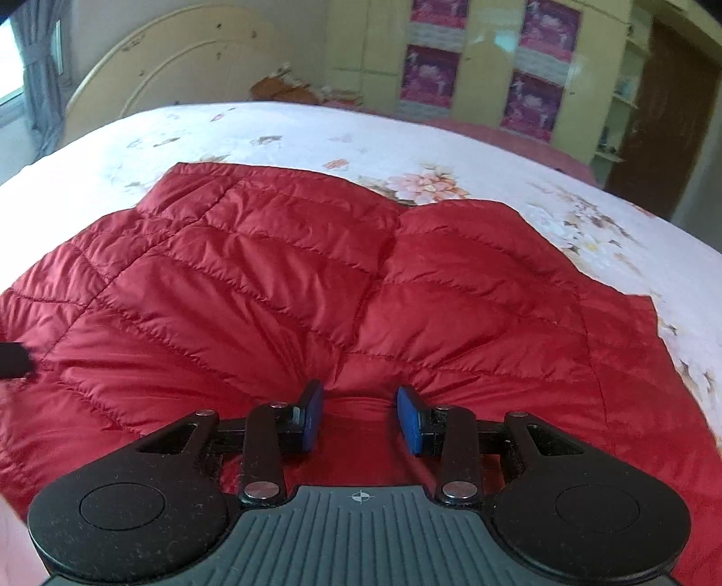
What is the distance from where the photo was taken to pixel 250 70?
1.34 m

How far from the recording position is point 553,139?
6.048 ft

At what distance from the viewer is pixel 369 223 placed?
22.7 centimetres

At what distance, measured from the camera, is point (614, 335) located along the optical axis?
0.19m

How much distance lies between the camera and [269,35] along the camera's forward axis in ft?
4.33

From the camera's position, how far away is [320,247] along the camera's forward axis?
0.693ft

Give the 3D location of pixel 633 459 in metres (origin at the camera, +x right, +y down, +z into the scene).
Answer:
(0.125, 0.068, 0.107)

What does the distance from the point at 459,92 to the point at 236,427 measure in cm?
248.3

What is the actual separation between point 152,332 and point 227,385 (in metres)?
0.05

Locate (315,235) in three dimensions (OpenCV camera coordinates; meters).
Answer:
(-0.032, -0.050, 0.215)

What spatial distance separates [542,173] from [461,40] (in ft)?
6.49

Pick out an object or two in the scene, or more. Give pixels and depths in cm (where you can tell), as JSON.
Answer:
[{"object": "dark door", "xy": [654, 117]}, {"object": "red quilted jacket", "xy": [316, 289]}, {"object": "floral bed sheet", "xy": [587, 226], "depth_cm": 36.9}, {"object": "cream headboard", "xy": [181, 63], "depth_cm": 94.2}]

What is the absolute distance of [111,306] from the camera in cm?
16.5

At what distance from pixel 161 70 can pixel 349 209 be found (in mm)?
1337

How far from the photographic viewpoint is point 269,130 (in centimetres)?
47.2

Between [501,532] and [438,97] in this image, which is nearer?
[501,532]

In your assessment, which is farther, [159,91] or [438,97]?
[438,97]

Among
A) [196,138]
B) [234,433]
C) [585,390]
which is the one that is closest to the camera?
[234,433]
